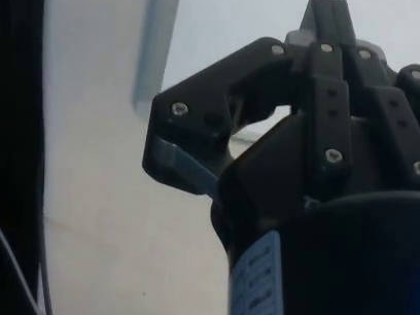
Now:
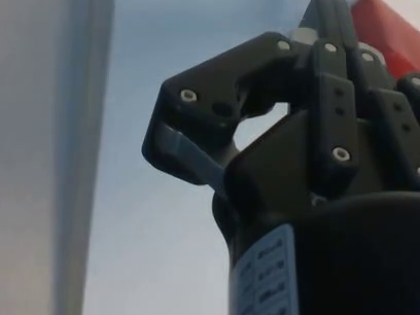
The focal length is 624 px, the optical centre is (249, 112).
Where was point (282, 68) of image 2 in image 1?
moved
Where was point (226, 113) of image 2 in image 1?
moved
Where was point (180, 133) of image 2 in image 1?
moved
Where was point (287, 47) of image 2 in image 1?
moved
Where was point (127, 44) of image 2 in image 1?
out of view
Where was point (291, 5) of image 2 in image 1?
out of view
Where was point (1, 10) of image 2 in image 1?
out of view
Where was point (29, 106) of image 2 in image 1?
out of view
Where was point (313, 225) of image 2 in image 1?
on the gripper
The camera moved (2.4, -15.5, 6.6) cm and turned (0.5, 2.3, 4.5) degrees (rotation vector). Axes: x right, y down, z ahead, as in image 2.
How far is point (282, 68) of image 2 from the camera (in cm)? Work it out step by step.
Match in image 1: it moved, so can't triangulate
Depth by eye ≈ 19.2 cm
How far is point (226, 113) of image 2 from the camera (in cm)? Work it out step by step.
Match in image 1: it moved, so can't triangulate
Depth by eye ≈ 16.3 cm
